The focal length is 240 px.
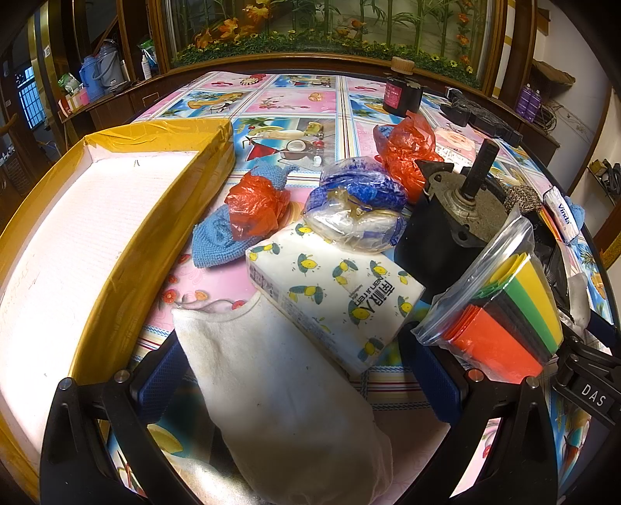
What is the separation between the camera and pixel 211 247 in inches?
4.71

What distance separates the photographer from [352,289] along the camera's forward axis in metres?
0.097

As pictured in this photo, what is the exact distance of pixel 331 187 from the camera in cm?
11.2

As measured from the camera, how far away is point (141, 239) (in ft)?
0.320

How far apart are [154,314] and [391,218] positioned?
0.440 ft

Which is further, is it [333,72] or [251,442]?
[333,72]

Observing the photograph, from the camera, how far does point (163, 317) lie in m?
0.114

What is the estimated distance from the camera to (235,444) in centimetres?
7.2

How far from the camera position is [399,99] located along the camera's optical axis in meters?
0.265

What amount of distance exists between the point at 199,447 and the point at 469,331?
12.3cm

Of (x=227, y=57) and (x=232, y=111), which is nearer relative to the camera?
(x=232, y=111)

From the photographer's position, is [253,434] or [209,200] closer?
[253,434]

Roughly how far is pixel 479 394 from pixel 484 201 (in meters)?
0.089

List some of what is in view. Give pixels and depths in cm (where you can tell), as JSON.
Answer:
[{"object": "white cloth pouch", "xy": [280, 396], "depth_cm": 8.6}, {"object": "lemon-print tissue pack", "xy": [338, 295], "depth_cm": 9.5}, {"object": "blue knit cloth", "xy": [212, 243], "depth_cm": 12.0}, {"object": "black motor", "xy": [454, 229], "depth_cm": 7.9}, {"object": "yellow-taped open box", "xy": [78, 249]}]

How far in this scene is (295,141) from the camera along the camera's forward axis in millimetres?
220

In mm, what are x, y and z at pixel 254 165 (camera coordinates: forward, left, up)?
(195, 38, 77)

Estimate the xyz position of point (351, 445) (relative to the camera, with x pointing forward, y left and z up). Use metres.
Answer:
(0.072, -0.021, -0.076)

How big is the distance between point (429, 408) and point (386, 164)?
156 mm
